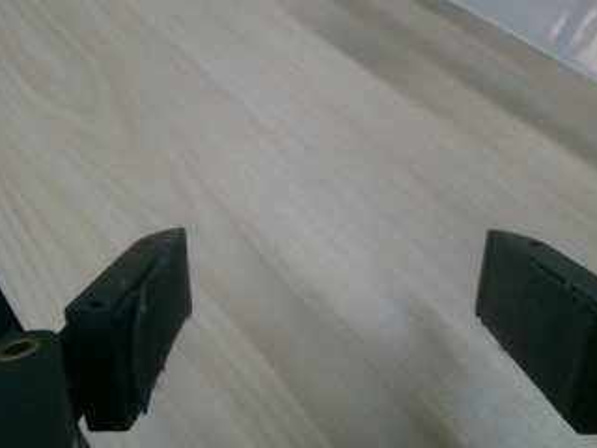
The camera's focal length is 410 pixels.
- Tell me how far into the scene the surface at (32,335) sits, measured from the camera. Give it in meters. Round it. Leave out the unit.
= 0.06
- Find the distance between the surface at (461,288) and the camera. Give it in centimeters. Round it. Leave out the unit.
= 13
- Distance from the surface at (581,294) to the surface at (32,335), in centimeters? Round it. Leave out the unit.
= 9
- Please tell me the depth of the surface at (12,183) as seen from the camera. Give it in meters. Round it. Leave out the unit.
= 0.15
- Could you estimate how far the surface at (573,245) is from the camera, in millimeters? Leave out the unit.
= 131
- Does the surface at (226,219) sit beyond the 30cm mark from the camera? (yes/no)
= No
